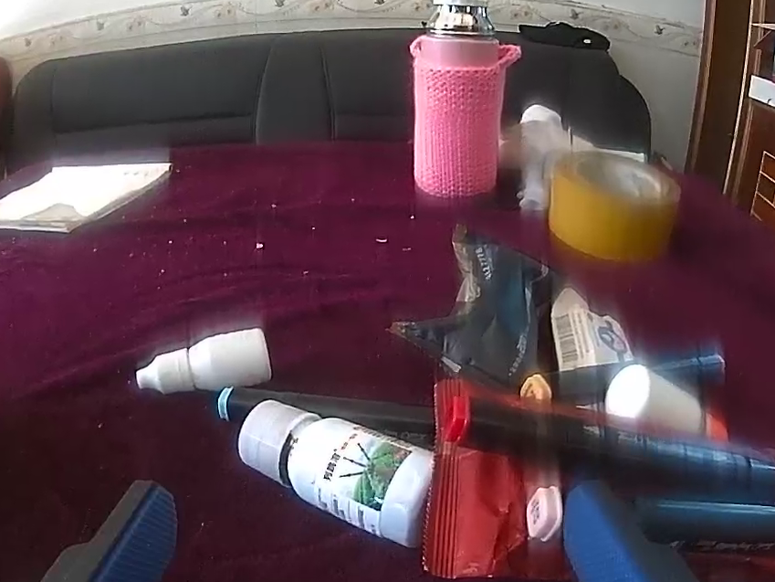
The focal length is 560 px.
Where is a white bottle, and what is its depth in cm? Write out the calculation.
Pixel: (367, 476)
Endpoints: (321, 507), (354, 425)
Span in the image = sqrt((354 - 321)**2 + (507 - 425)**2) = 88 px
True span ~ 3.1 cm
Distance from the camera = focal length * true span / span in the image = 560 * 3.1 / 88 = 19.7 cm
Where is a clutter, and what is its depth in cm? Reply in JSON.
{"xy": [220, 361], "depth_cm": 25.2}
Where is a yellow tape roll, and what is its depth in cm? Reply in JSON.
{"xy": [615, 208], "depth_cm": 37.3}
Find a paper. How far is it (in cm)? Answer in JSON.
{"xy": [73, 195], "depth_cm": 49.6}
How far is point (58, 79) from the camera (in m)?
1.33
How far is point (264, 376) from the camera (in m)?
0.26
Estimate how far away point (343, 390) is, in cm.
26.4
